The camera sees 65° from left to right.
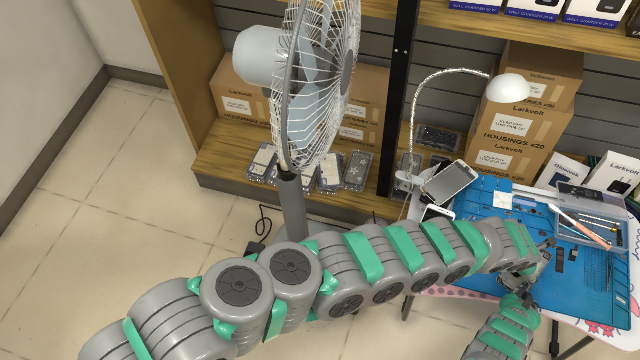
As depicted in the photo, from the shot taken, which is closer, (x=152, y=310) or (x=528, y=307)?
(x=152, y=310)

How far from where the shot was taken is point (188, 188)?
197.3 cm

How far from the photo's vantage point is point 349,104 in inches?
67.15

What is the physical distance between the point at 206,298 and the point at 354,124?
1256mm

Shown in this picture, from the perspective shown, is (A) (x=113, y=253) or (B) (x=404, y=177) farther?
(A) (x=113, y=253)

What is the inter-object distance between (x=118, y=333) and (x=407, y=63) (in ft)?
2.918

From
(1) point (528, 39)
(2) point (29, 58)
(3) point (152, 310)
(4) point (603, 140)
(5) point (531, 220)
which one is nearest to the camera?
(3) point (152, 310)

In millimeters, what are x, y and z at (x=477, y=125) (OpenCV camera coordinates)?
(517, -179, 1644)

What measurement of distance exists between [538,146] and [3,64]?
182.6 cm

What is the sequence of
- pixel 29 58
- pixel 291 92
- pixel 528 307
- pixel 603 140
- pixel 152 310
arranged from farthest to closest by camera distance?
pixel 29 58 → pixel 603 140 → pixel 528 307 → pixel 291 92 → pixel 152 310

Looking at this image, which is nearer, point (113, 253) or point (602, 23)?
point (602, 23)

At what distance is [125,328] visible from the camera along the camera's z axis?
1.961 ft

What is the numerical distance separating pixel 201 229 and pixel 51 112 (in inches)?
31.21

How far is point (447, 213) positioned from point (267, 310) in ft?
2.604

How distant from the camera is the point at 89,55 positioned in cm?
214.8

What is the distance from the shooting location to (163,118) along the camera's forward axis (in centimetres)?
217.1

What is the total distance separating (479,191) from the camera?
1.399m

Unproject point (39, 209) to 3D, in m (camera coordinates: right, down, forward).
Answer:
(-1.091, 0.115, 1.946)

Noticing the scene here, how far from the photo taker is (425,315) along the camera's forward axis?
1669 millimetres

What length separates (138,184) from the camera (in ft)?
6.535

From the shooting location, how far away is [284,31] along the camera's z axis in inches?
35.42

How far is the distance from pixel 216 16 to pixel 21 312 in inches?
48.53

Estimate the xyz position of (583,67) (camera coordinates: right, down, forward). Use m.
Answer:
(0.794, -0.339, 1.508)
